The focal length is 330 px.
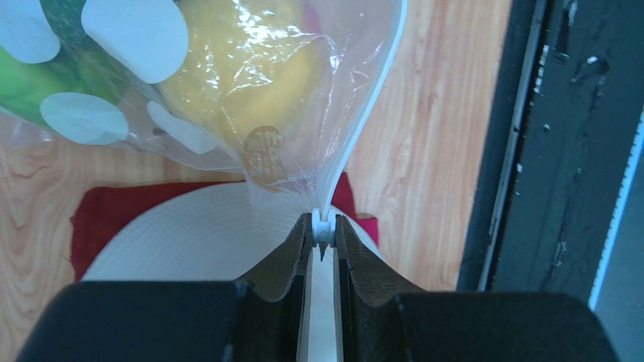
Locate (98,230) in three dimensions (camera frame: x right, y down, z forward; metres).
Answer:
(-0.167, 0.034, 0.237)

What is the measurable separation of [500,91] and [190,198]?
0.279 meters

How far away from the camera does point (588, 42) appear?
0.289 meters

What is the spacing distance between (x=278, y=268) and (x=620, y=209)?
39.7cm

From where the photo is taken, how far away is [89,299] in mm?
32

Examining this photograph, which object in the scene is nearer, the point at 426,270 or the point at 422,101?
the point at 422,101

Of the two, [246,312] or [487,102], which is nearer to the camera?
[246,312]

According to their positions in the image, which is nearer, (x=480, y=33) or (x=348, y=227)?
(x=348, y=227)

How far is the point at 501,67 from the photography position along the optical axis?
286 millimetres

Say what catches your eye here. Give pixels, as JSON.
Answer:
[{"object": "yellow-orange ball", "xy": [242, 68]}, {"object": "zipper", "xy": [370, 98]}]

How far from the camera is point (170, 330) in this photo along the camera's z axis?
3.0 centimetres

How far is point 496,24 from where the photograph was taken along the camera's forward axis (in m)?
0.275

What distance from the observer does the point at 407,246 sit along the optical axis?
30.5 centimetres

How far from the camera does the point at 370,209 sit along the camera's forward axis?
29.1 cm

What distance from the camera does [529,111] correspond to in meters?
0.298

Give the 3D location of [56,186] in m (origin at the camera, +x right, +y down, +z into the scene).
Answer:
(-0.205, 0.002, 0.245)

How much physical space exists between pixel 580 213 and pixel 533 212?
0.167 ft

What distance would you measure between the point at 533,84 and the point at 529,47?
0.033 metres
